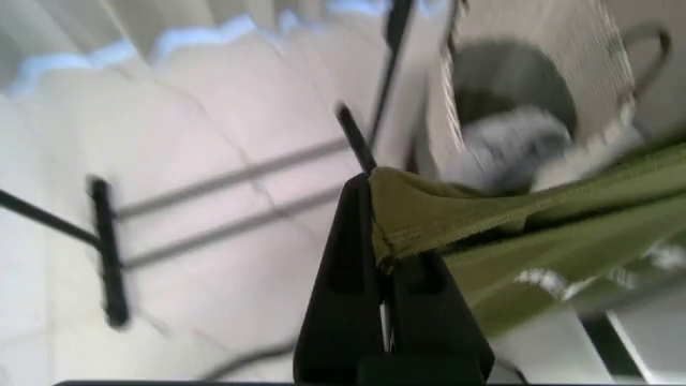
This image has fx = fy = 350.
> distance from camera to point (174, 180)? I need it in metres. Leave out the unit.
0.962
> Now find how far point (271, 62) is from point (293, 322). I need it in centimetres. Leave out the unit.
82.0
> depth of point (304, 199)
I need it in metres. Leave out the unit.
0.958
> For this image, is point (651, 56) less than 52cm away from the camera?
no
